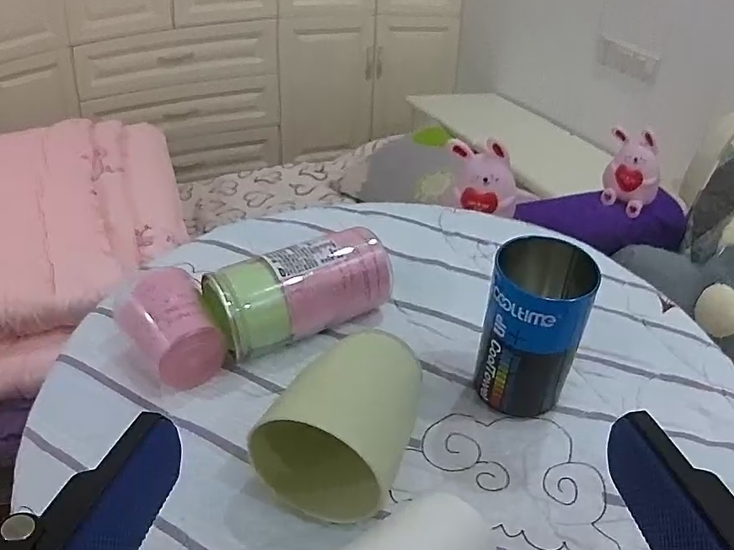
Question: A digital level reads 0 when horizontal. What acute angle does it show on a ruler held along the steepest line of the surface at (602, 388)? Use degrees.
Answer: 0 deg.

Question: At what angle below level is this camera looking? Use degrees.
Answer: 35 deg.

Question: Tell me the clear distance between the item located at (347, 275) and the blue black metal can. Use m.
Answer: 0.09 m.

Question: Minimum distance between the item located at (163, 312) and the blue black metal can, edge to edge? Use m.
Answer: 0.17 m.

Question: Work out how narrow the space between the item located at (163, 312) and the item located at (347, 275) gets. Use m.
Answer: 0.05 m.

